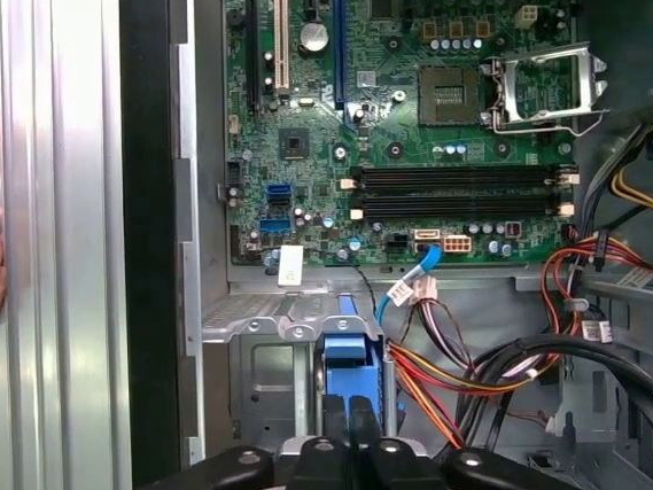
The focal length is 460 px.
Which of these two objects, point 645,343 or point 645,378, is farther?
point 645,343

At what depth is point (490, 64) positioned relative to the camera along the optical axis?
31.6 centimetres

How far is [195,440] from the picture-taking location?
17.6 centimetres

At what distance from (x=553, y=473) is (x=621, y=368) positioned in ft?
0.43

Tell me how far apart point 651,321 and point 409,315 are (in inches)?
5.66

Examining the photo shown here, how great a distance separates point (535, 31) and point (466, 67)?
0.175ft

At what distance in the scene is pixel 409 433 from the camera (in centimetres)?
33.9

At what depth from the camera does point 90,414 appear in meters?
0.35

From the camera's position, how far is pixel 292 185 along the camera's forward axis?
1.052 ft

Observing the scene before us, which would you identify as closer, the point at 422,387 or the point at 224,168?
the point at 422,387

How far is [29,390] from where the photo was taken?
0.35m

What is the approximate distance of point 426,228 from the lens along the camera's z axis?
12.62 inches

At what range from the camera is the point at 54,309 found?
34.4cm

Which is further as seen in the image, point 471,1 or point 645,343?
point 471,1

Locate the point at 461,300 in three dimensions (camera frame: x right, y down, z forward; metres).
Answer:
(0.099, 0.040, 0.334)

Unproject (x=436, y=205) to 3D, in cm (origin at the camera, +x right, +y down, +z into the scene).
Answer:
(7.6, -2.7, 31.6)

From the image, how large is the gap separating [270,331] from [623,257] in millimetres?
231
